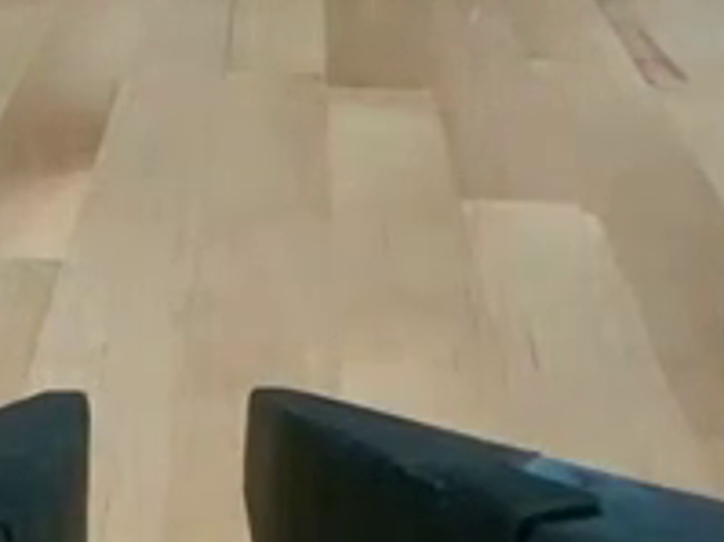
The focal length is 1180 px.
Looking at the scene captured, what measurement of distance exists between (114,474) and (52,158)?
218 mm

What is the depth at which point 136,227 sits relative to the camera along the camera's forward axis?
1.579 feet

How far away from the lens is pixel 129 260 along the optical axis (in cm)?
45.8

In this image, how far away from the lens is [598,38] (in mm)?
717

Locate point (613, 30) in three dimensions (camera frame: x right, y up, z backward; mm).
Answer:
(138, 139, -730)

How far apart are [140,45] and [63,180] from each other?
0.178 m

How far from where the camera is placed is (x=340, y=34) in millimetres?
695

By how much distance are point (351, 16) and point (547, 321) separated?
32.1 cm

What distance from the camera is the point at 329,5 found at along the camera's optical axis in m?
0.731

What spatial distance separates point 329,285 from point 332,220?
5.1 centimetres

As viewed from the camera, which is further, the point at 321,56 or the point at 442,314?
the point at 321,56

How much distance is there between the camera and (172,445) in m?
0.373

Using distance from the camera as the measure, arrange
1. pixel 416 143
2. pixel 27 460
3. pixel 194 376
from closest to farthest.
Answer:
pixel 27 460 < pixel 194 376 < pixel 416 143

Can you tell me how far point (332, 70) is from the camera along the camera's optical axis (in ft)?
2.154

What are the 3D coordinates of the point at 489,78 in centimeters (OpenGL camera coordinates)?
(6.2, 10.1, -65.1)

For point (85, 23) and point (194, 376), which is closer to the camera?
point (194, 376)

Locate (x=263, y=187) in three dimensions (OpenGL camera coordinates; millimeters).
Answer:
(-44, 37, -519)

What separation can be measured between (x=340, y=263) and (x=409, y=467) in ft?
1.288

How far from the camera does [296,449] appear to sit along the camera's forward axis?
92 millimetres

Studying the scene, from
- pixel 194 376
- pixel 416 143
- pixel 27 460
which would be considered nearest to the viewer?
pixel 27 460

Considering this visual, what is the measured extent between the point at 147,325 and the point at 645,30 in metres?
0.418

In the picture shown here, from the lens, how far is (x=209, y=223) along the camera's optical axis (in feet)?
1.606
